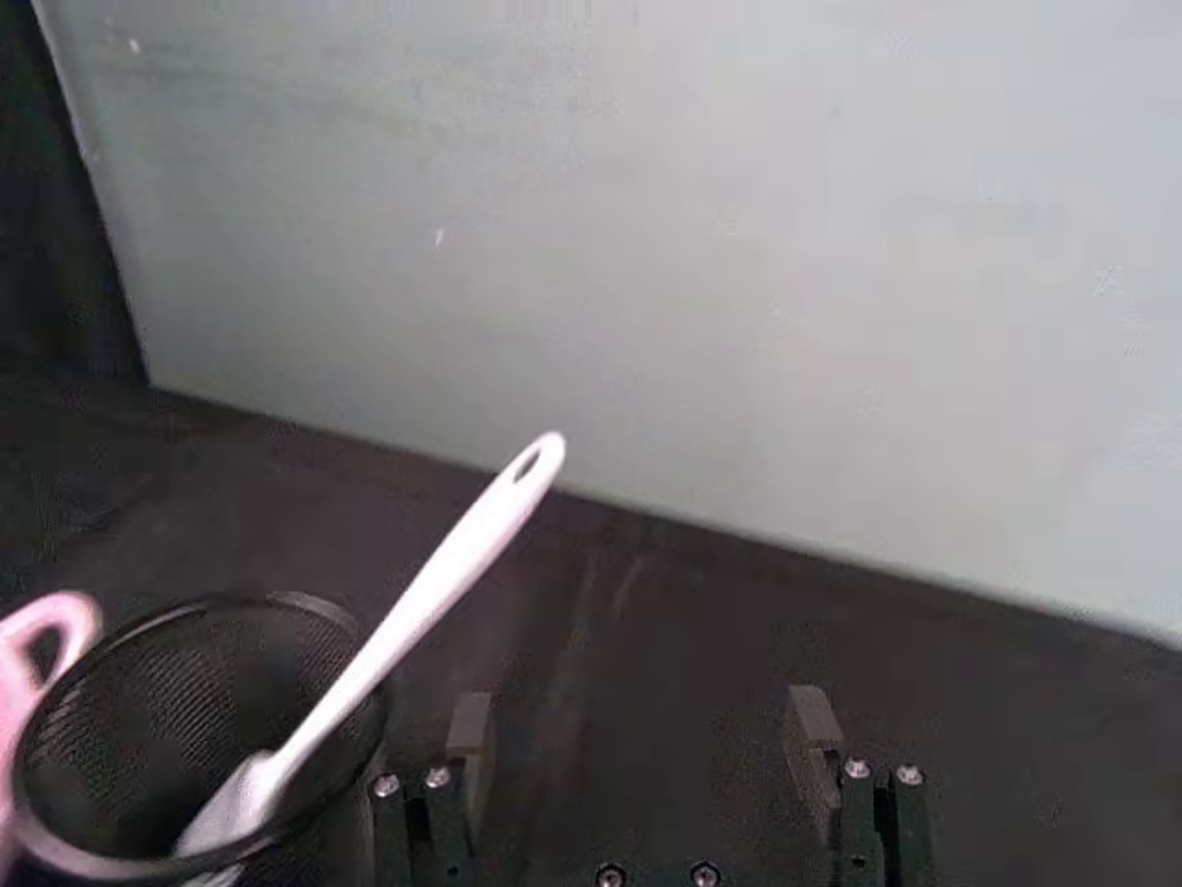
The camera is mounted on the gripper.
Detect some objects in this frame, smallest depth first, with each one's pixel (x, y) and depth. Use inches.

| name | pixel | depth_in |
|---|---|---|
| white spatula | [253, 791] | 7.7 |
| black mesh cup | [120, 754] | 8.2 |
| pink plastic handle | [78, 619] | 9.6 |

